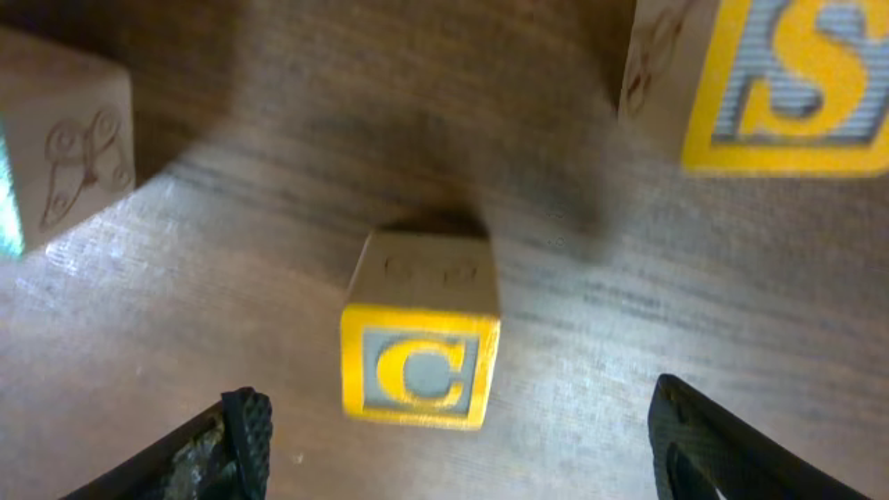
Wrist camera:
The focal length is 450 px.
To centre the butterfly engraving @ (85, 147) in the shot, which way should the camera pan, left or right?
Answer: left
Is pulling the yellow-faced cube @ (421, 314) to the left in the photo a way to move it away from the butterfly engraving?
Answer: no
